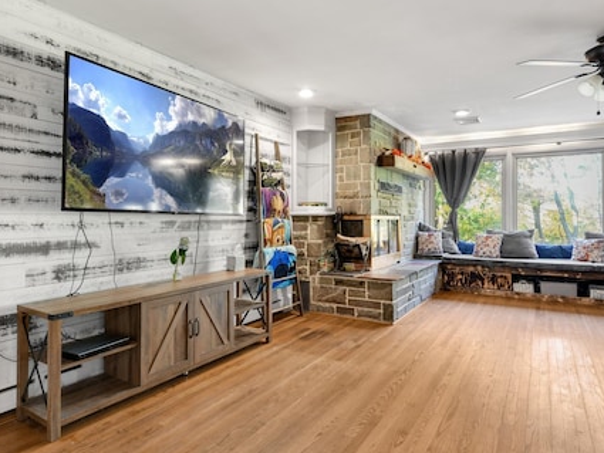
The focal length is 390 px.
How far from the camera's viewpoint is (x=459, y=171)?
21.1 feet

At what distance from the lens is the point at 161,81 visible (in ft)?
10.5

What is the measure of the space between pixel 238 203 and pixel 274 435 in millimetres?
2181

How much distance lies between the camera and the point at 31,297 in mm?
2457

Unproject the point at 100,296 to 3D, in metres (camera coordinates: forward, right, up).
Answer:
(2.52, -1.25, -0.43)

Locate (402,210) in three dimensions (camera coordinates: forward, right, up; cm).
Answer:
(582, 155, 24)

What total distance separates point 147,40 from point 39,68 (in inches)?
31.0

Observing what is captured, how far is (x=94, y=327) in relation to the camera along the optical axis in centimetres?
276

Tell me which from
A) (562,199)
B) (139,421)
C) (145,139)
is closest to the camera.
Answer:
(139,421)

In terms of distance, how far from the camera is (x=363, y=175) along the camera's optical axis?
4.78 meters

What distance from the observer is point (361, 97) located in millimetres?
4271

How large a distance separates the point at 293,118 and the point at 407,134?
7.11 ft

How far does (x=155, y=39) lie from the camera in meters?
2.95

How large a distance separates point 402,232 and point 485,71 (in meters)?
2.77

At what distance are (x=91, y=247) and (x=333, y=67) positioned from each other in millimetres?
2407

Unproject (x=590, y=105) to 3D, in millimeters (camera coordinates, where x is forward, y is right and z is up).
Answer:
(4528, 3537, 1476)

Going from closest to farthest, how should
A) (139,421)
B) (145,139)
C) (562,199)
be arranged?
1. (139,421)
2. (145,139)
3. (562,199)

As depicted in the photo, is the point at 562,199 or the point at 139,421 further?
the point at 562,199

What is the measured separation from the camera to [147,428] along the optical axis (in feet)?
7.18

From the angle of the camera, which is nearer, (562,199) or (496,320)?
(496,320)

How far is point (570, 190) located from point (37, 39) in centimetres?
670

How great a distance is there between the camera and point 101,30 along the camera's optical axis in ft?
9.23

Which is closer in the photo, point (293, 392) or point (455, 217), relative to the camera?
point (293, 392)
